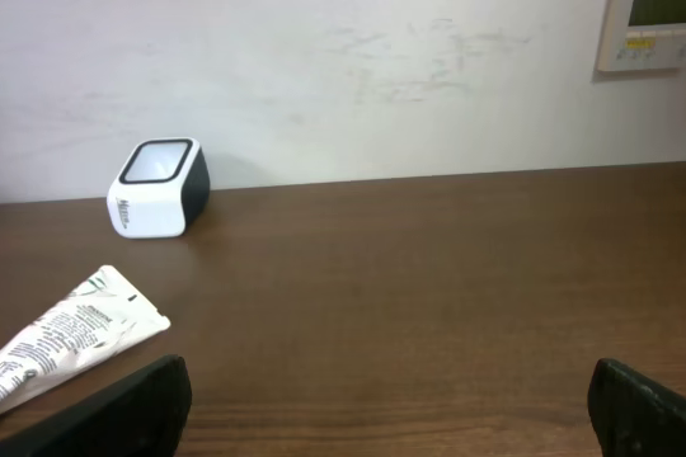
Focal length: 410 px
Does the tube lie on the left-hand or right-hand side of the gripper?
Left.
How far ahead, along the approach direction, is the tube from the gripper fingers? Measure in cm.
17.0 centimeters.
